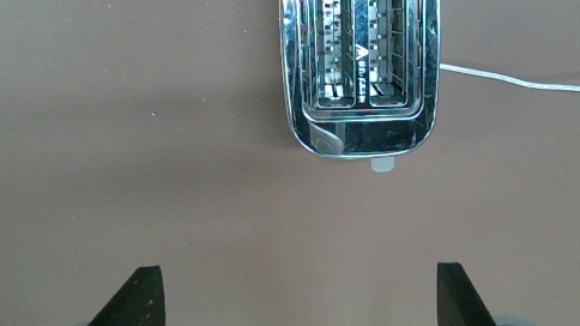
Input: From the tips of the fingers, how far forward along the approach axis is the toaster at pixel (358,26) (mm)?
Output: 297
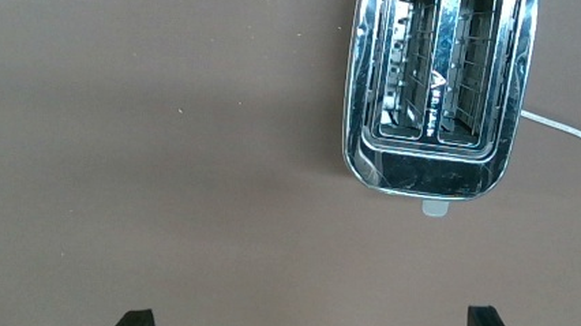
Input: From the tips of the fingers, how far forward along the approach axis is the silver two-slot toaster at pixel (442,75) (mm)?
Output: 300
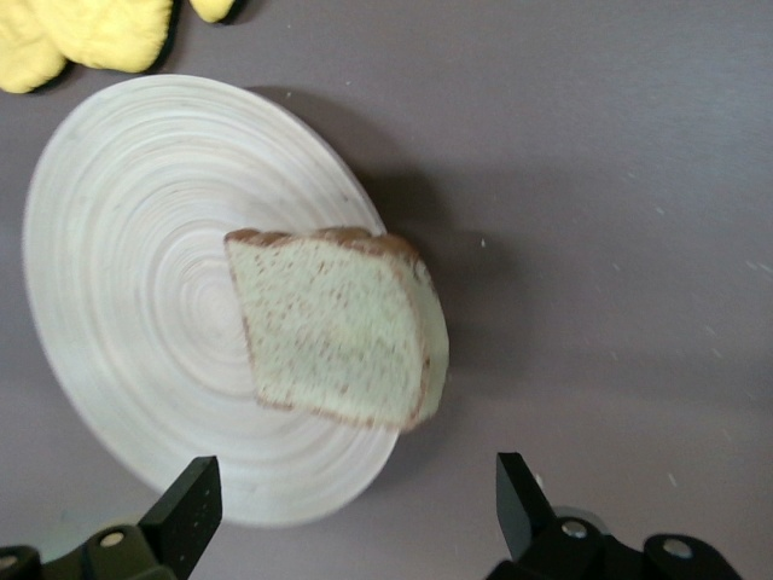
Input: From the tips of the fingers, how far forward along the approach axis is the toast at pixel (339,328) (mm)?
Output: 94
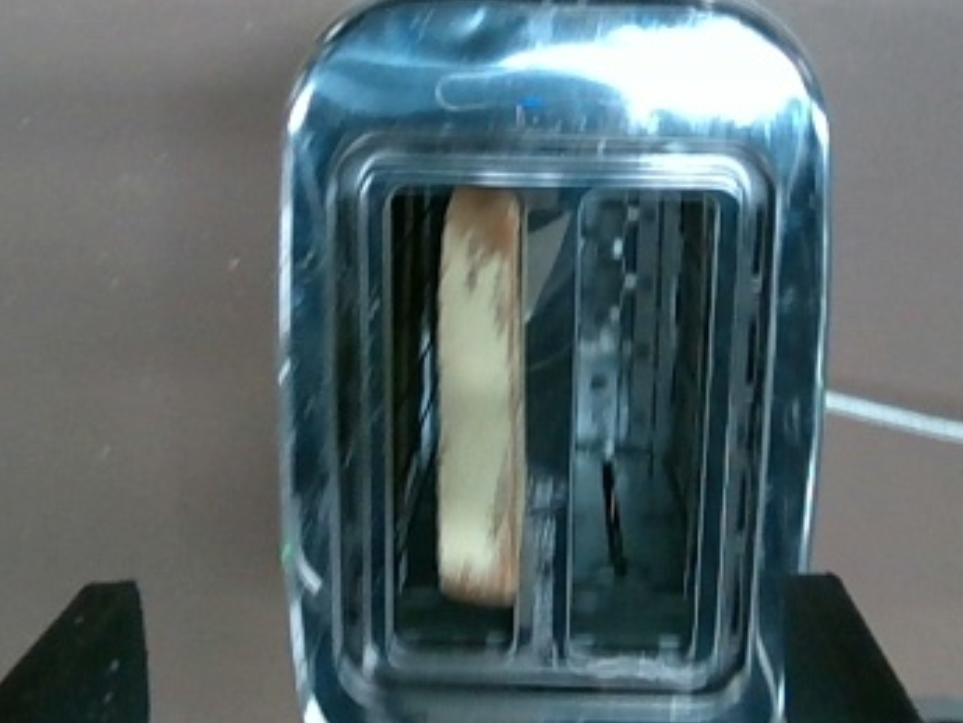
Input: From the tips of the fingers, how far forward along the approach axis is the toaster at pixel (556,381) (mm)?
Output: 141
